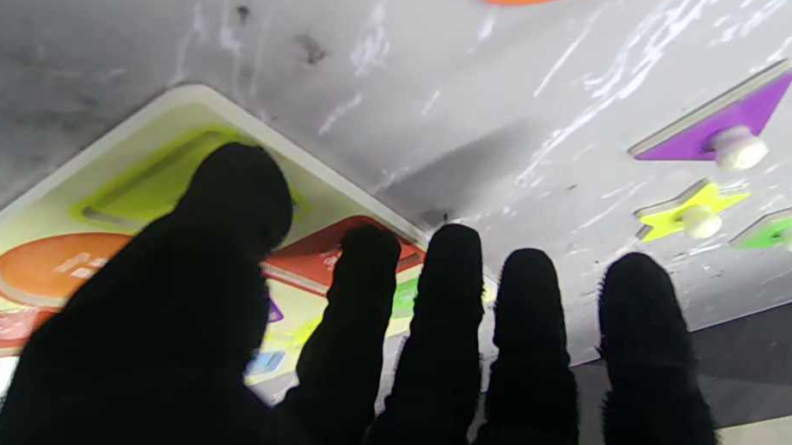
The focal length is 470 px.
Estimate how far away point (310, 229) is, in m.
0.146
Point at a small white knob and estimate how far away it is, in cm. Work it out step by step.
Pixel: (739, 146)
Opposite edges: (733, 127), (746, 169)
Span in the image = √((746 − 733)² + (169 − 127)²) = 44 px
True span ≈ 1.3 cm
Depth = focal length × true span ÷ span in the image = 470 × 1.3 ÷ 44 = 13.9 cm
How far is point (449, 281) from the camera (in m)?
0.134
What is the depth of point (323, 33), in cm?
9.3
